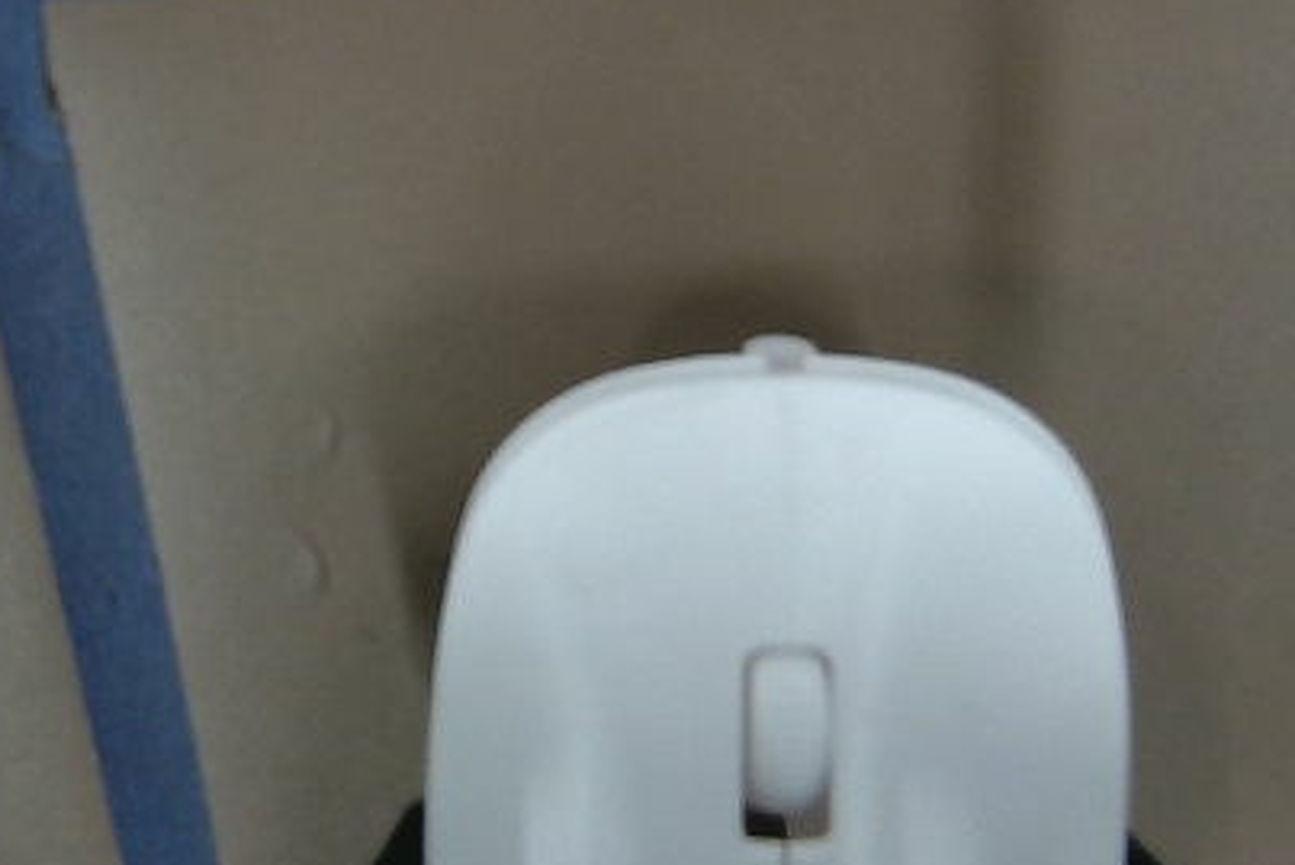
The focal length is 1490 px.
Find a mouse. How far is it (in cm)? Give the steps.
Location: (779, 715)
Opposite edges: (432, 715), (1126, 715)
Size in the image = 1126 - 432 = 694 px
Real size ~ 5.7 cm
Depth = focal length * real size / size in the image = 1490 * 5.7 / 694 = 12.2 cm
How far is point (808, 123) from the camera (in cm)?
12.8
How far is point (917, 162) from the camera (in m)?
0.129
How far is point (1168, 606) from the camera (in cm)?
14.5
